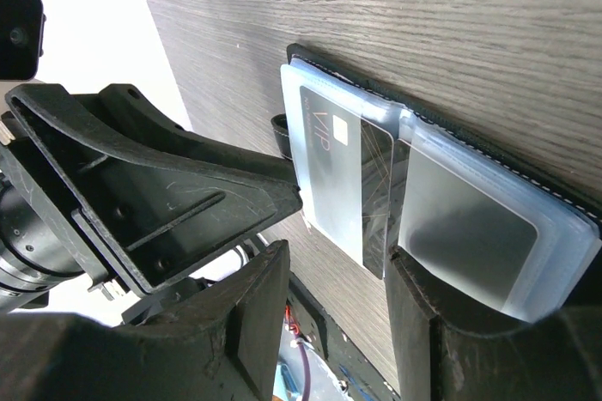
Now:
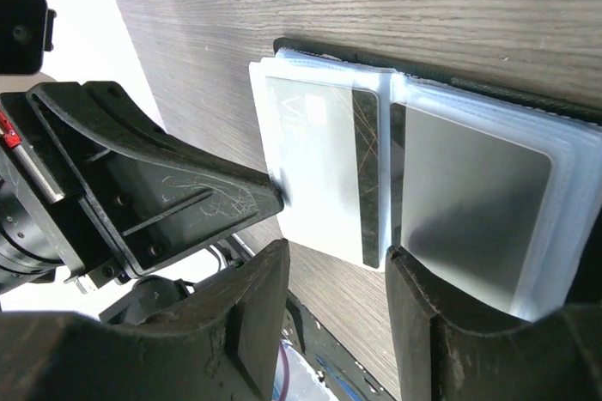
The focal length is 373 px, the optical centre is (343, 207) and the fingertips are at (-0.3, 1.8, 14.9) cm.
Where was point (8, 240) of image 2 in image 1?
[14, 255]
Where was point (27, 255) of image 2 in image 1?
[36, 269]
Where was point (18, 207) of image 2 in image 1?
[27, 218]
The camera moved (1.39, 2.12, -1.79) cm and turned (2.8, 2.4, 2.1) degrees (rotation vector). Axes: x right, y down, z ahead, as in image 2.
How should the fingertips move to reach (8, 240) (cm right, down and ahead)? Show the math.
In image 1: (14, 255)
Lens distortion: small
Corrected for the turn = (14, 255) rotated by (-2.8, -2.4, -2.1) degrees = (-15, 289)
Disparity in y = 289 - 240 = 49 px
Pixels from centre = 289 - 207 = 82 px
Depth = (focal length * move down - pixels from centre * move ahead) / disparity = (373 * 2.12 - 82 * (-1.79)) / 49 = (790.76 - (-146.78)) / 49 = 937.54 / 49 = 19.1 cm
Right of the camera: about -17.4 cm
Down from the camera: about 1.7 cm
From the fingertips = (right, down, depth) - fingertips = (-17.4, 1.7, 19.1) - (-0.3, 1.8, 14.9) = (-17.1, -0.1, 4.2) cm
Would closing now pinch that exact spot? no
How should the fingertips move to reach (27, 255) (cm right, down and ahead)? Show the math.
In image 1: (36, 269)
Lens distortion: small
Corrected for the turn = (36, 269) rotated by (-2.8, -2.4, -2.1) degrees = (8, 303)
Disparity in y = 303 - 255 = 48 px
Pixels from centre = 303 - 207 = 96 px
Depth = (focal length * move down - pixels from centre * move ahead) / disparity = (373 * 2.12 - 96 * (-1.79)) / 48 = (790.76 - (-171.84)) / 48 = 962.6 / 48 = 20.1 cm
Right of the camera: about -17.3 cm
Down from the camera: about 2.6 cm
From the fingertips = (right, down, depth) - fingertips = (-17.3, 2.6, 20.1) - (-0.3, 1.8, 14.9) = (-17.0, 0.8, 5.2) cm
Would closing now pinch that exact spot? no
